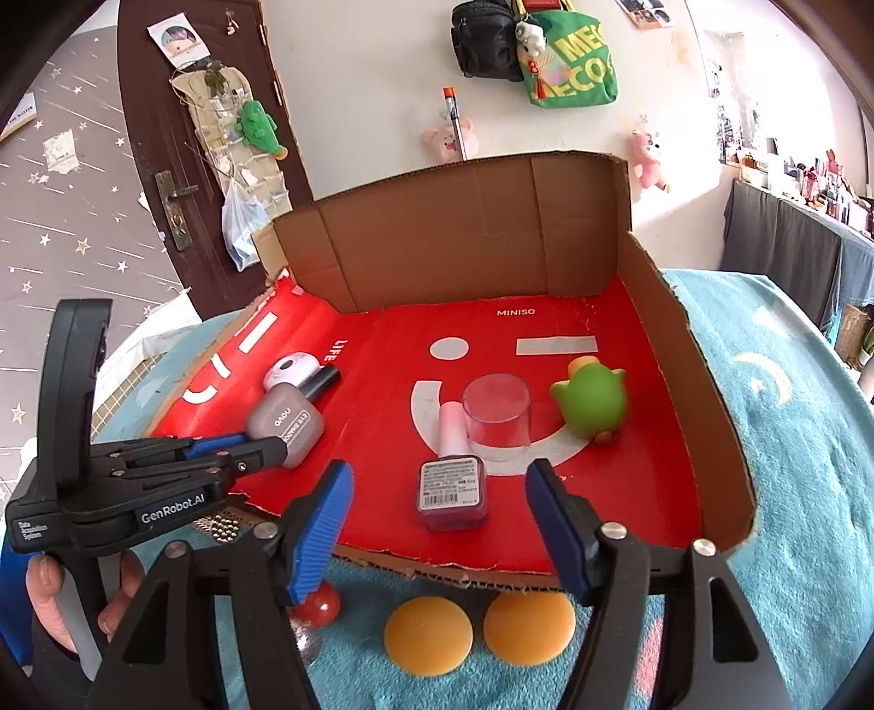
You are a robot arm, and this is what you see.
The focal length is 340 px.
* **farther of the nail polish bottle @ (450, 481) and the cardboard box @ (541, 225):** cardboard box
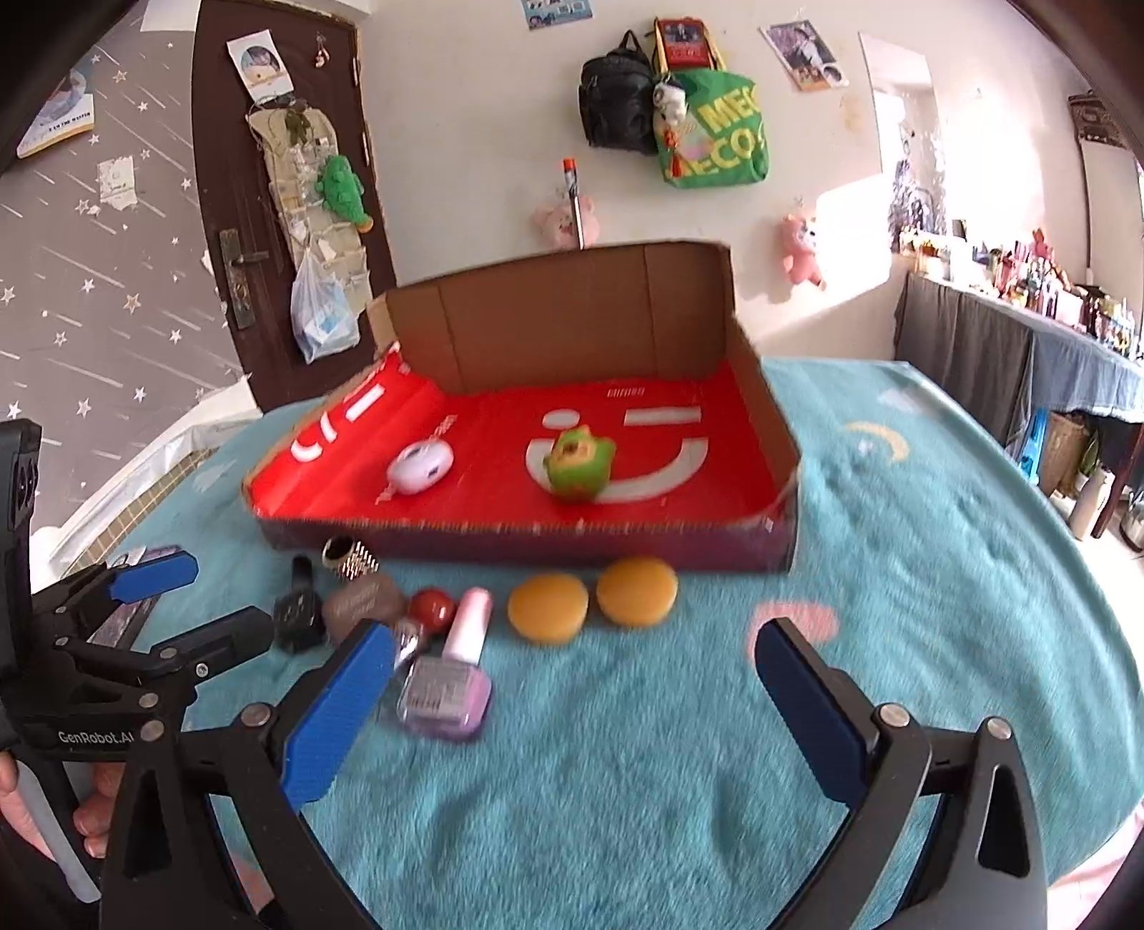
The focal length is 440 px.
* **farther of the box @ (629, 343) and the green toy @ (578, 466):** box
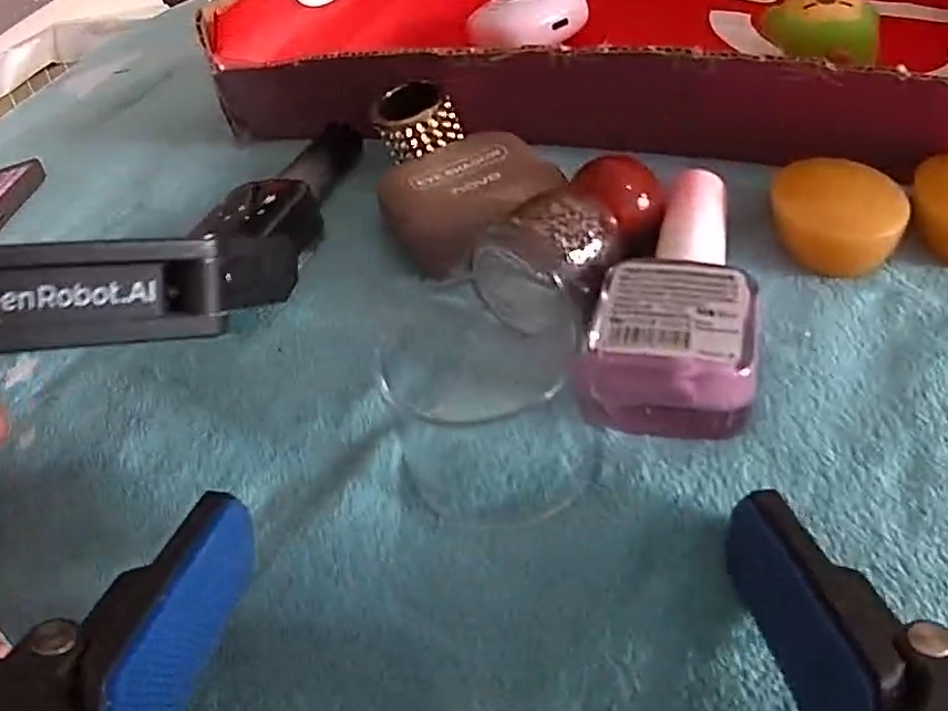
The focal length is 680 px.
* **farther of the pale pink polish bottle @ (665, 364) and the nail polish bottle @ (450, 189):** nail polish bottle
